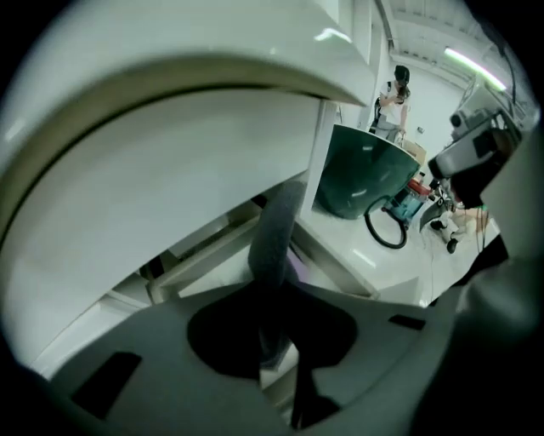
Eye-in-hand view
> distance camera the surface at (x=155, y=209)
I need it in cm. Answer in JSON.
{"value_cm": 6.5}
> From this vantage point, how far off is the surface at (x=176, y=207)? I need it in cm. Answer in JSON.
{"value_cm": 7.6}
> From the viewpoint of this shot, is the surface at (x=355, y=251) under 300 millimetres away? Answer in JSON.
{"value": false}
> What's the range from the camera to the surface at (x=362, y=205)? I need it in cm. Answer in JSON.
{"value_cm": 71.4}
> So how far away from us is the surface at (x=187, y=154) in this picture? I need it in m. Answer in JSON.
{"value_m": 0.064}
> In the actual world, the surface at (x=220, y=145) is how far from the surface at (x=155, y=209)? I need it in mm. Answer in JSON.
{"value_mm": 59}
